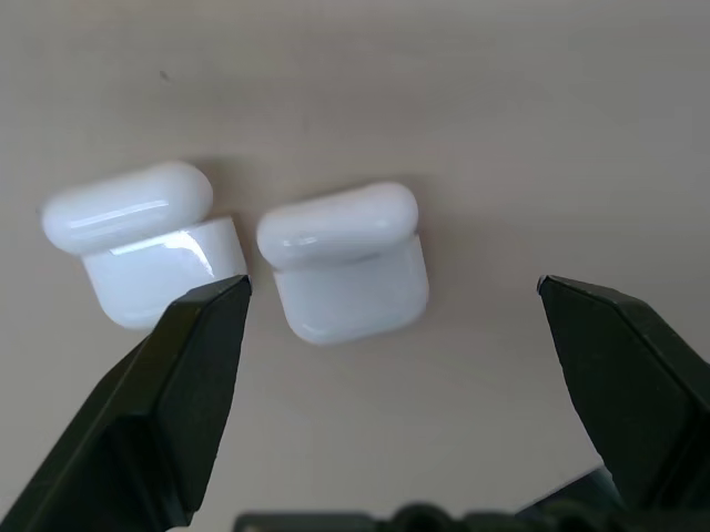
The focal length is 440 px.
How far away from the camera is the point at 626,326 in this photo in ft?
0.24

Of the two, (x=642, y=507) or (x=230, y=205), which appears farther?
(x=230, y=205)

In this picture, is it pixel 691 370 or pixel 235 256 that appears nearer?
pixel 691 370

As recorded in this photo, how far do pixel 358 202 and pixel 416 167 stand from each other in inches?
0.91

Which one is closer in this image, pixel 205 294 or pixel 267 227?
pixel 205 294

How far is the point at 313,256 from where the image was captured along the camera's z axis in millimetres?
129

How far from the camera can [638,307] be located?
76mm

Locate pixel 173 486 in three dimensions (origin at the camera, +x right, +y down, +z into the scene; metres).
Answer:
(-0.027, 0.032, 0.064)

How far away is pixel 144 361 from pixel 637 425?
7.7 centimetres

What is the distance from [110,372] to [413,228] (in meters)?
0.09

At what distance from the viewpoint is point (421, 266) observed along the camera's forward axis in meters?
0.14

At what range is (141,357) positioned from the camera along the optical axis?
66 mm

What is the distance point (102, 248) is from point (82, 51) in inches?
2.30

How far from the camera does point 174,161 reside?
0.13 meters

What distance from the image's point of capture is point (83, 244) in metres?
0.12

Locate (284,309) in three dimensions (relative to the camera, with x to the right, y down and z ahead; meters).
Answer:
(-0.022, 0.013, 0.136)

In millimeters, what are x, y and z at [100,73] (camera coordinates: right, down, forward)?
(-75, -57, 126)

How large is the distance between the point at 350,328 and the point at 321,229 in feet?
0.11

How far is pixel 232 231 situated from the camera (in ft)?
0.43

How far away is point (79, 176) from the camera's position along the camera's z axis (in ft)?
0.42

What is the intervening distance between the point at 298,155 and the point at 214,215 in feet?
0.10
